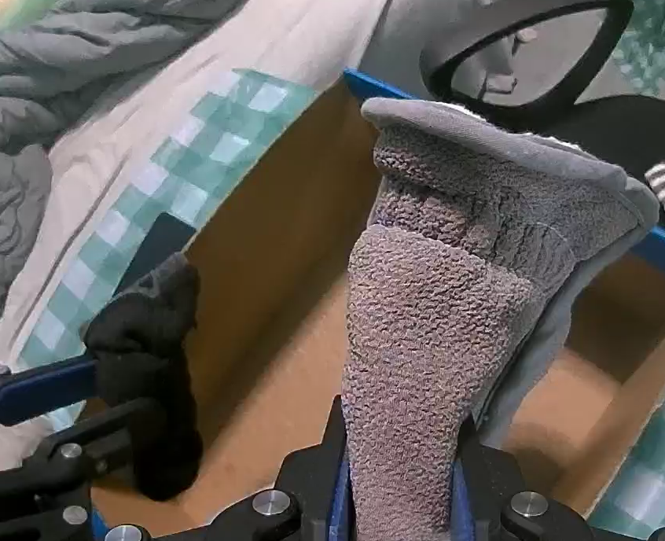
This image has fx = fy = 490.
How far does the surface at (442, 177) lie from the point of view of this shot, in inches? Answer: 3.9 inches.
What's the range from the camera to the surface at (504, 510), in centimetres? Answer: 7.2 centimetres.
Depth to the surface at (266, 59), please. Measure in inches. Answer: 33.6 inches.
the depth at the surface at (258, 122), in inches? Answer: 17.0 inches.
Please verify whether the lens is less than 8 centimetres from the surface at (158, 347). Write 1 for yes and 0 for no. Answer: 0
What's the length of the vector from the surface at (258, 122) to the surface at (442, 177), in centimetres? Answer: 36.6 centimetres.
